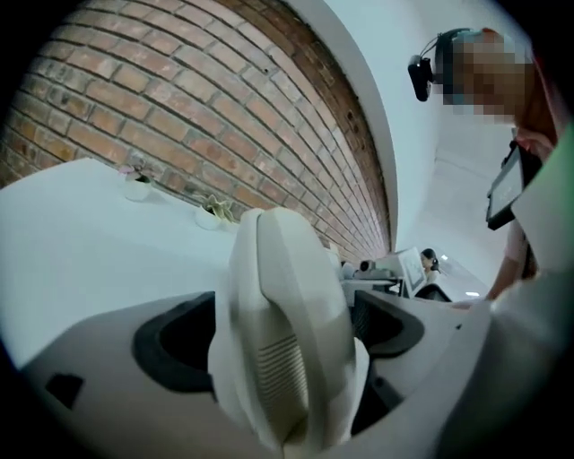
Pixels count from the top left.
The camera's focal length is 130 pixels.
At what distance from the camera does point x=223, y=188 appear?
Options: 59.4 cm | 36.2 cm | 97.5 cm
36.2 cm
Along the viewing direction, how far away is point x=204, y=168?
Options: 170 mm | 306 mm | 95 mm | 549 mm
306 mm
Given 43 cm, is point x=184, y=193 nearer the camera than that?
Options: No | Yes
Yes
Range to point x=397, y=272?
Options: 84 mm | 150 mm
150 mm
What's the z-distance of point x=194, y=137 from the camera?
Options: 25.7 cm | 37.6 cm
25.7 cm
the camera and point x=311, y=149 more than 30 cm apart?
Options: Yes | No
Yes
